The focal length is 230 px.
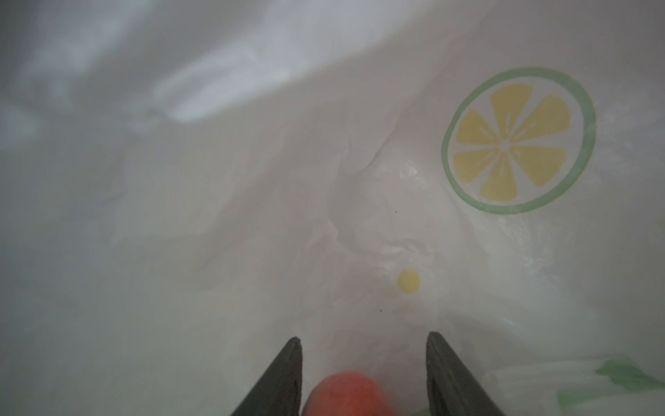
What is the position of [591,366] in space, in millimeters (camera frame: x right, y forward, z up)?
(103, 98, -61)

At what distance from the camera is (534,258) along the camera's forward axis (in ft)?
0.40

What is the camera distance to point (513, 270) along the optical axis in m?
0.12

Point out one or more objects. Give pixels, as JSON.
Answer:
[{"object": "small red-orange fake fruit", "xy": [347, 394]}]

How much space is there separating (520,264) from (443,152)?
79 mm

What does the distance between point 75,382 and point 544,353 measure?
28.0cm

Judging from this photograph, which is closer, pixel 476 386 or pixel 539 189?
pixel 476 386

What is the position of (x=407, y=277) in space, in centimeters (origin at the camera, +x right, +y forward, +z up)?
(3.4, 13.5, -3.5)

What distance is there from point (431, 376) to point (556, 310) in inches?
2.97

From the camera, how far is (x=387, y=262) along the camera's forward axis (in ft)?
0.46

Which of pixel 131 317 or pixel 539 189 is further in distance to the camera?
pixel 131 317

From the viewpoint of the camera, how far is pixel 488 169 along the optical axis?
0.476 feet

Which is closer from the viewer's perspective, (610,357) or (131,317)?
(610,357)

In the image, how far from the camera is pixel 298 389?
8.3 cm

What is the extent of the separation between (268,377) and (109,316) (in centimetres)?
18.7

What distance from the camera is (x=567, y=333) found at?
0.345 feet

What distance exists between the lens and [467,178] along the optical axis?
148mm

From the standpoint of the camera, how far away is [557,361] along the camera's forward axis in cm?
10.2
